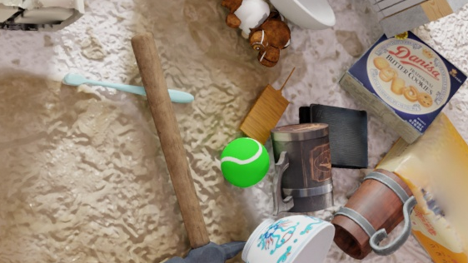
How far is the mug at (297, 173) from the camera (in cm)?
102.7
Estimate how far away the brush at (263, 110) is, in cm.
108.2
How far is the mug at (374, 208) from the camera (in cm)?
107.4
